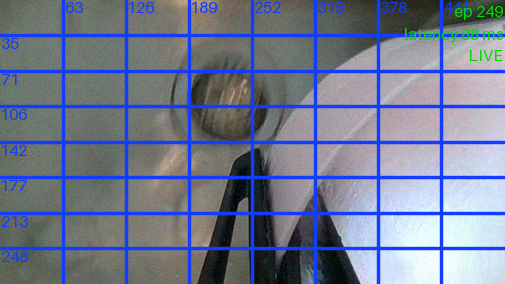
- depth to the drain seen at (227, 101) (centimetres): 44.9
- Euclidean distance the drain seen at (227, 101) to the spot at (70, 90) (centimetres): 15.7
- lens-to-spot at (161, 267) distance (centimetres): 40.9
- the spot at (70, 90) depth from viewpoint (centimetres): 39.7
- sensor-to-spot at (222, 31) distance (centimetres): 45.0
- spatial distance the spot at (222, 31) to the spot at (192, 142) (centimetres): 12.0
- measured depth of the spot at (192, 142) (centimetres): 43.4
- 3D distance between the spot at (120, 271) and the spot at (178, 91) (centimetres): 19.0
